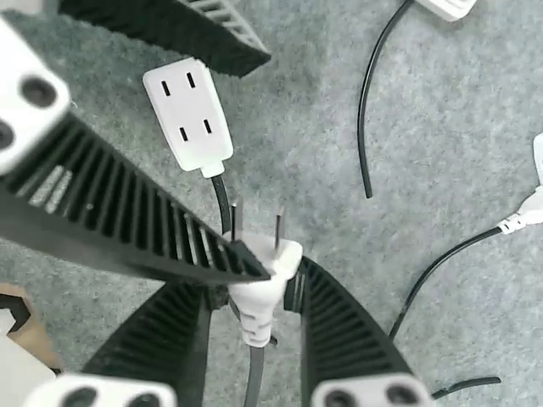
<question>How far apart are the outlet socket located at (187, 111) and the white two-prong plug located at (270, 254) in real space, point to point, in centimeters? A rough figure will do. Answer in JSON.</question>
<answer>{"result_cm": 10}</answer>
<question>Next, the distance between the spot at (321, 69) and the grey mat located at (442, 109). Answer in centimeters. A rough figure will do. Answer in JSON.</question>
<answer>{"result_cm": 8}</answer>
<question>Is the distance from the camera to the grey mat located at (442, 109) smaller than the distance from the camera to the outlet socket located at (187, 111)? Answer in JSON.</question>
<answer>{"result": false}</answer>
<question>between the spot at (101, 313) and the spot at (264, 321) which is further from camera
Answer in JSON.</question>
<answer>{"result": "spot at (101, 313)"}</answer>
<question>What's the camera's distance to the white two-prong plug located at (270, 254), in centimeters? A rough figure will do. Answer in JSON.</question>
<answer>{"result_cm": 12}</answer>
